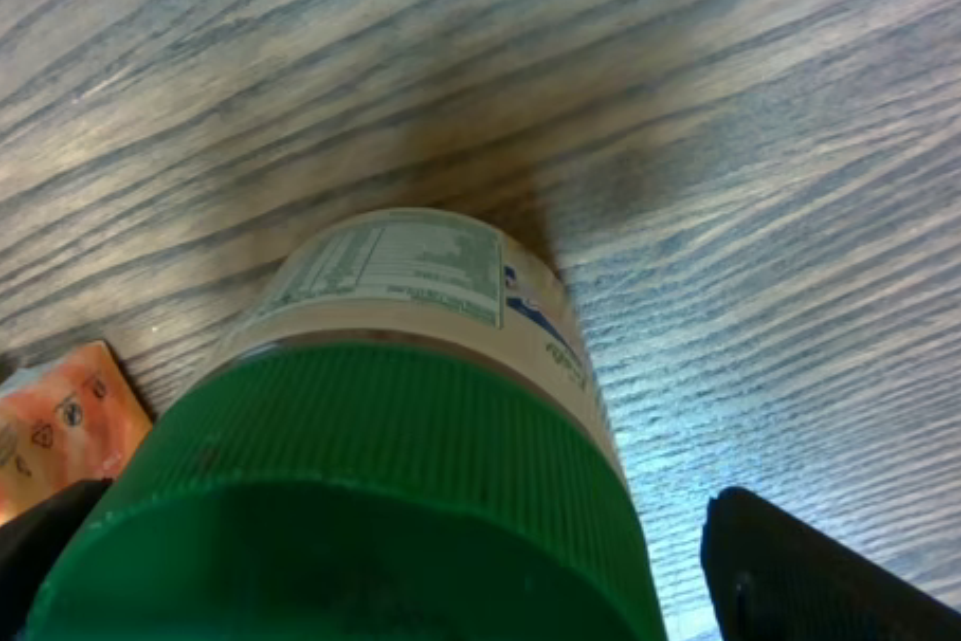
Give the horizontal direction the small orange packet has to move in to be centred in the image.
Right.

Is the small orange packet farther from the camera than the green lid? Answer farther if so, closer if not.
Farther.

Look at the green lid: is the small orange packet to its left or its right in the photo?
Left.

